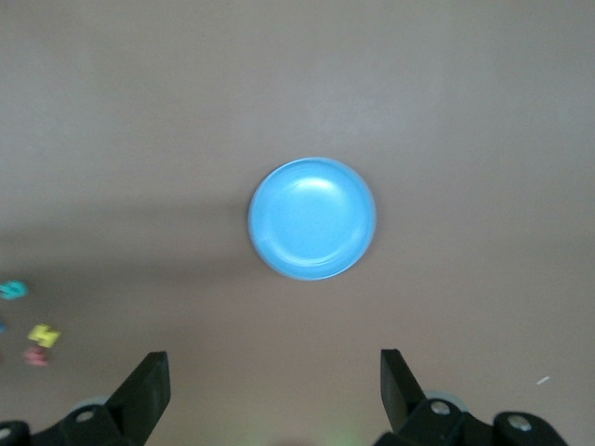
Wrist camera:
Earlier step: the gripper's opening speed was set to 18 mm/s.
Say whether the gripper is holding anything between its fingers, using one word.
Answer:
No
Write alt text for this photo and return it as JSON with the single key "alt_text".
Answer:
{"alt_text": "A round blue plate on a plain greyish surface, with small colourful pieces at the left and black gripper fingers at the bottom."}
How far away does the blue plate at (x=311, y=218) sit from the point where this was shot?
Answer:
Looks like 593 mm.
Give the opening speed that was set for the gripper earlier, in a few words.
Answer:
18 mm/s
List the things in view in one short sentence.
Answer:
There is a blue plate, a few small colourful pieces and two black gripper fingers over a greyish surface.
What's the as-the-crow-flies distance from the blue plate at (x=311, y=218) to the point at (x=534, y=181)?
Answer:
Estimated: 379 mm.
